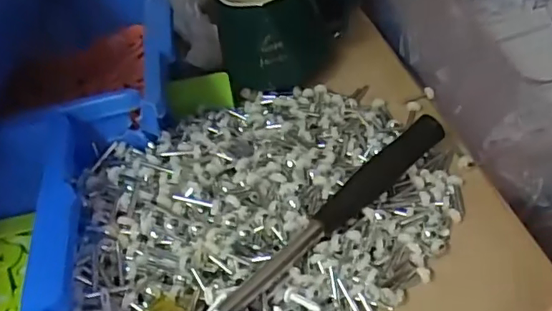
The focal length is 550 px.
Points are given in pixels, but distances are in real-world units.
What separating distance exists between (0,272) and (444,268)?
0.993 ft

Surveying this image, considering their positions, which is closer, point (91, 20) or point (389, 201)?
point (389, 201)

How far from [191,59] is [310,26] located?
0.414ft

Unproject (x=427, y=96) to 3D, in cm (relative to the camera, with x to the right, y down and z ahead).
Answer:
(13.0, -5.1, 47.2)

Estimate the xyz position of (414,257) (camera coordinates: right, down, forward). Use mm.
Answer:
(90, 66, 350)

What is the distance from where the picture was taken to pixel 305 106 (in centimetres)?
47.3

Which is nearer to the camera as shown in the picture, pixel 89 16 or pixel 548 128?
pixel 89 16

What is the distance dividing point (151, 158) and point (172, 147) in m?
0.02

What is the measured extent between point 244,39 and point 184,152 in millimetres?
125

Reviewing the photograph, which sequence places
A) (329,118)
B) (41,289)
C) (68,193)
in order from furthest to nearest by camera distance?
(329,118) → (68,193) → (41,289)

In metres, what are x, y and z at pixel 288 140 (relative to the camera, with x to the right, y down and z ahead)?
(0.010, -0.011, 0.429)

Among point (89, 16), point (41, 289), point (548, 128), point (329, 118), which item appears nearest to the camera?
point (41, 289)

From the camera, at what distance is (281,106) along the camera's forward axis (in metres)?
0.48

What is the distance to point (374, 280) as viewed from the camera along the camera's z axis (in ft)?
1.10

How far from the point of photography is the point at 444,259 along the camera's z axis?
1.158 ft

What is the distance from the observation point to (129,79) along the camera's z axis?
0.56 meters

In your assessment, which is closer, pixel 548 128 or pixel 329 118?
pixel 329 118

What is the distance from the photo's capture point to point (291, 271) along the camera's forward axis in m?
0.34

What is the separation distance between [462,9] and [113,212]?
2.458ft

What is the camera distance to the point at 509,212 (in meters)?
0.38

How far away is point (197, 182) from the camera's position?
0.38m

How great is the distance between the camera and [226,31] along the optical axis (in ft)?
1.56

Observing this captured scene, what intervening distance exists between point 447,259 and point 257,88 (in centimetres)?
24.8
